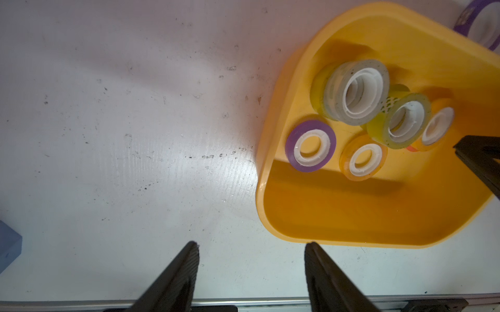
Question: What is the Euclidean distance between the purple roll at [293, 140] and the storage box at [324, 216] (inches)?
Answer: 3.3 inches.

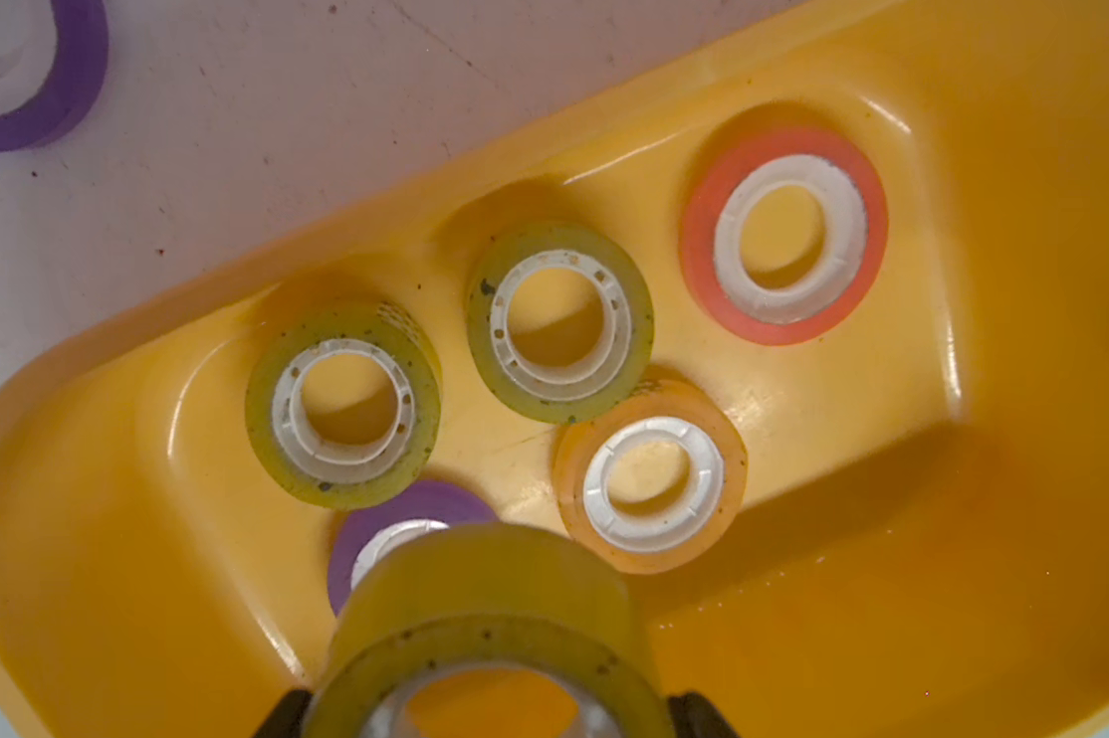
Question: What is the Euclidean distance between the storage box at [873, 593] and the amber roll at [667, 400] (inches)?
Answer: 3.2 inches.

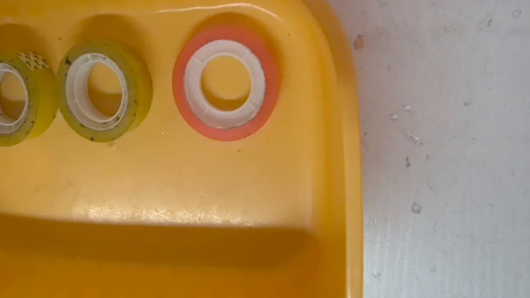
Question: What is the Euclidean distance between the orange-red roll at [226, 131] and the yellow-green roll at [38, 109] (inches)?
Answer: 3.9 inches.

